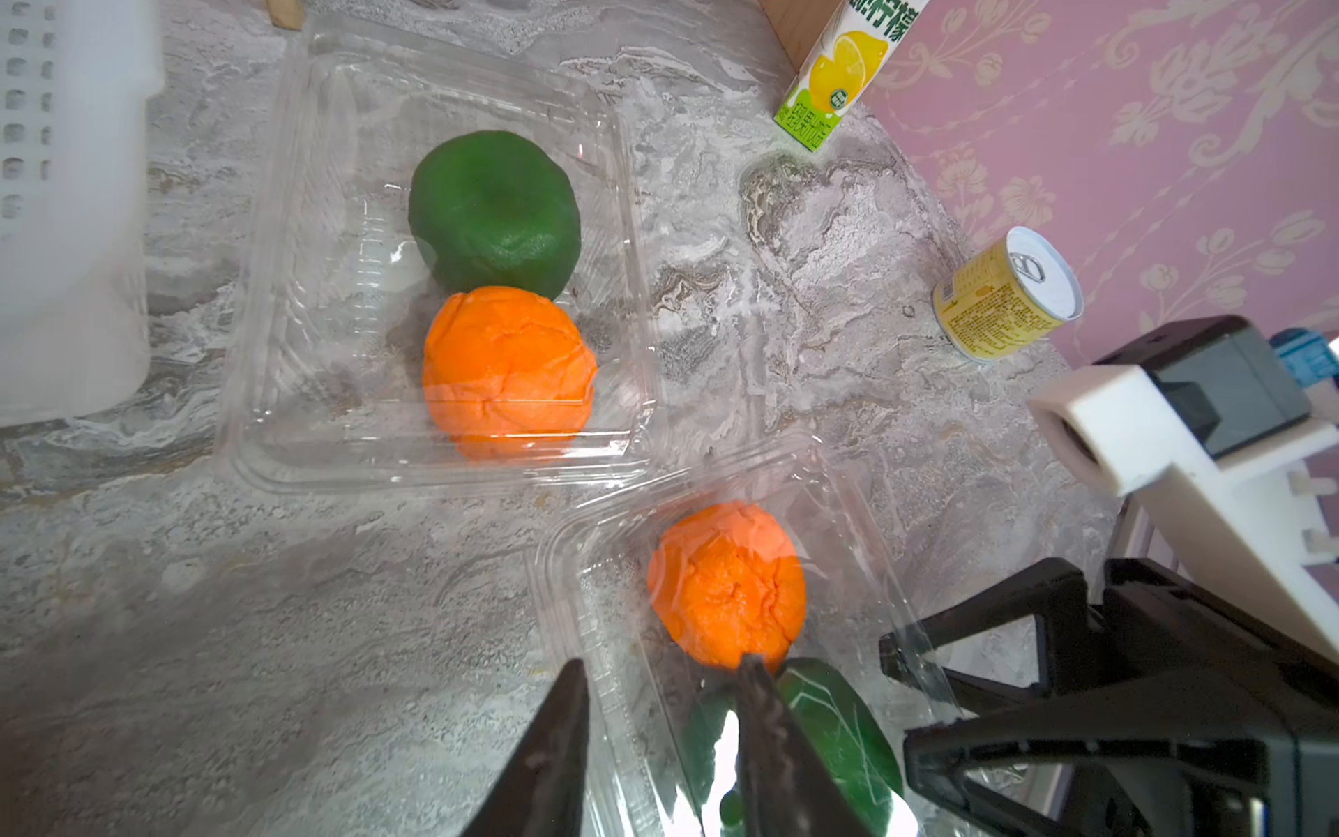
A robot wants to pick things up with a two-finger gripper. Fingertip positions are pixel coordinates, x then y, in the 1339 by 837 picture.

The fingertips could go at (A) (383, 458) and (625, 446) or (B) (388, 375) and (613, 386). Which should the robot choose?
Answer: B

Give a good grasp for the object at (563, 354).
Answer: [[393, 360], [611, 414]]

